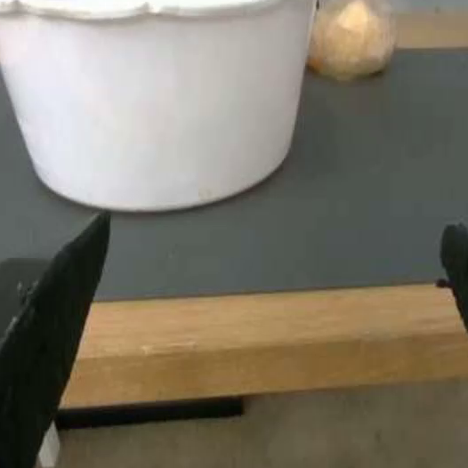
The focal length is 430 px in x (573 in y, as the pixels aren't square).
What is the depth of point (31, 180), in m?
0.308
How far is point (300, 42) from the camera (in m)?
0.269
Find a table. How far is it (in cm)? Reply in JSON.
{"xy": [241, 334], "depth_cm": 20.4}
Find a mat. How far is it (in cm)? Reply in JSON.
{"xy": [437, 157], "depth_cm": 33.3}
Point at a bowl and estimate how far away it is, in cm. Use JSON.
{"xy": [153, 85], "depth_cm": 22.9}
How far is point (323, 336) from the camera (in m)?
0.205
